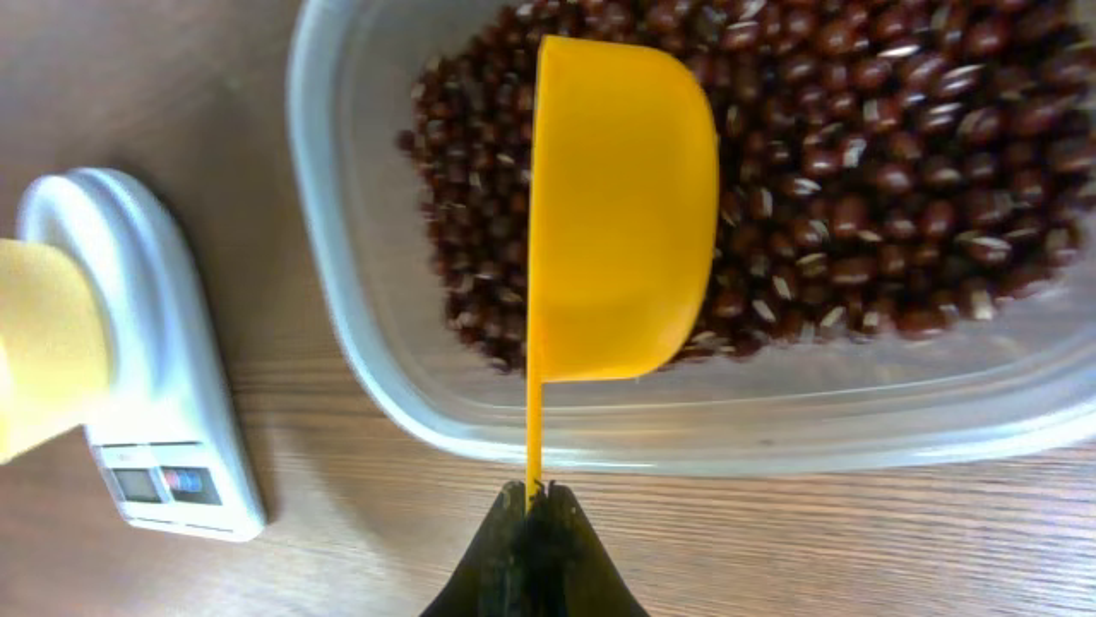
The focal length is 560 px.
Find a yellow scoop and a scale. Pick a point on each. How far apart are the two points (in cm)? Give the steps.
Yellow scoop: pixel (625, 160), depth ≈ 9.6 cm
Scale: pixel (161, 434), depth ≈ 31.3 cm
Difference across the image ≈ 25.1 cm
Depth difference = 31.3 - 9.6 = 21.7 cm
Distance = √(difference across the image² + depth difference²) = √(25.1² + 21.7²) = 33.2 cm
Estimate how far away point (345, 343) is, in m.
0.14
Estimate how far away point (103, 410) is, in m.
0.30
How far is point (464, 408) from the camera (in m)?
0.13
